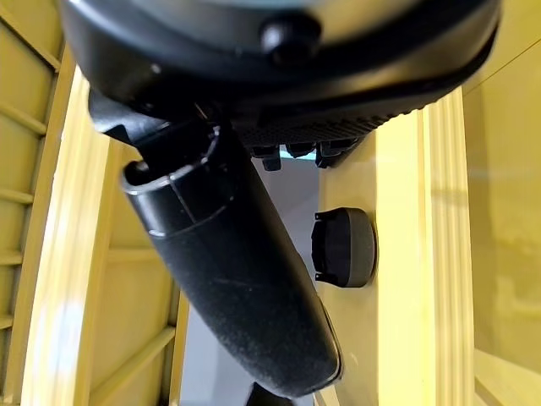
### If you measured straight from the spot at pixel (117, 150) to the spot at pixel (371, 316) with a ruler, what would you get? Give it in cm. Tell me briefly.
Looks like 43.2 cm.

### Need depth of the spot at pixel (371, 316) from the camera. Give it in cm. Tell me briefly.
Roughly 40.4 cm.

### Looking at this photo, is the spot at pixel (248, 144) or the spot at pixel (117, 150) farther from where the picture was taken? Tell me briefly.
It would be the spot at pixel (117, 150).

